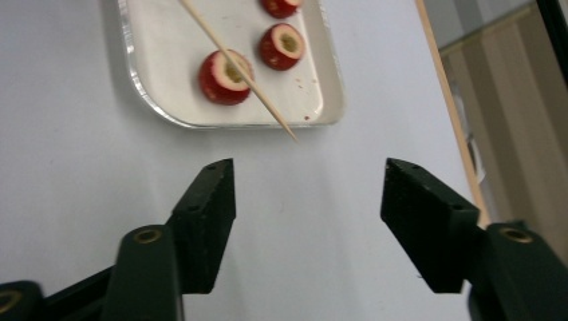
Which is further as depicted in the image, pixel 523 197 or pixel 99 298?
pixel 523 197

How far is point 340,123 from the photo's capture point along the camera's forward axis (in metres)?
0.24

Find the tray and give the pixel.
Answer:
(235,122)

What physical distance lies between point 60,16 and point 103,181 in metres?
0.08

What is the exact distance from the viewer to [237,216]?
0.542 ft

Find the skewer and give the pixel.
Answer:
(268, 104)

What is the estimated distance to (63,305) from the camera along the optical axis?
56 mm

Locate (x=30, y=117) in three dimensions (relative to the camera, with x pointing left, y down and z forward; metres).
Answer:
(0.104, -0.018, 0.118)

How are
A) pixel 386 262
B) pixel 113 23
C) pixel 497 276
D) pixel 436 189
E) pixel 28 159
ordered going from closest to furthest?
1. pixel 497 276
2. pixel 436 189
3. pixel 28 159
4. pixel 113 23
5. pixel 386 262

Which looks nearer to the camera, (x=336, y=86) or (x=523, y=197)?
(x=336, y=86)

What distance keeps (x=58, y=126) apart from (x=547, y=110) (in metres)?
1.50

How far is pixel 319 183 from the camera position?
0.693ft

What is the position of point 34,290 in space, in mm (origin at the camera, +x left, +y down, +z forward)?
(45, 24, 52)

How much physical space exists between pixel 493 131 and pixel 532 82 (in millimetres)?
227

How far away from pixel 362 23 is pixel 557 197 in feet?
4.28

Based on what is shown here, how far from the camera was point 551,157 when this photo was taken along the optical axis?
1115 millimetres

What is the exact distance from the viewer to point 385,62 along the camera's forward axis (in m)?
0.32

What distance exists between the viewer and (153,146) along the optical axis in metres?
0.15

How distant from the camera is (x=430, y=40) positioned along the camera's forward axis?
0.44 meters
